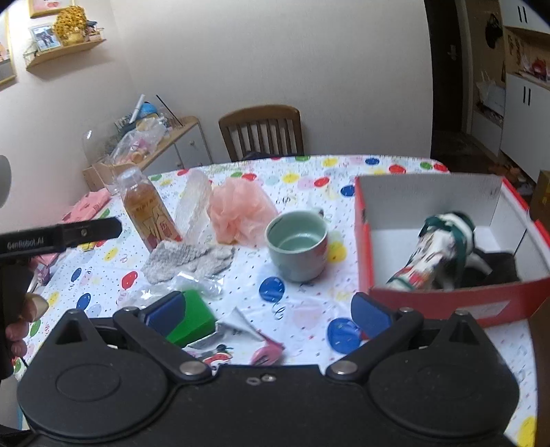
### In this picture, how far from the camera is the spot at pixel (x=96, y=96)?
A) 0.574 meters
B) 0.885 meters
B

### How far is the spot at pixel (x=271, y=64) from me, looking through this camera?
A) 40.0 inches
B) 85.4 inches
A

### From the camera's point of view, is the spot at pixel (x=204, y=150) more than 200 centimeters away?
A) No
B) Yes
A

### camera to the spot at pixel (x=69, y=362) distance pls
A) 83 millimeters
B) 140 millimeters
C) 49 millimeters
C

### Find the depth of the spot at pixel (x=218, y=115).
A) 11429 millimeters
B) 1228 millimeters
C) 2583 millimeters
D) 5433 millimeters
B

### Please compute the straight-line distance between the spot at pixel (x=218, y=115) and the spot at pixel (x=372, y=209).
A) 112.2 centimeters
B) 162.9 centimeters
A

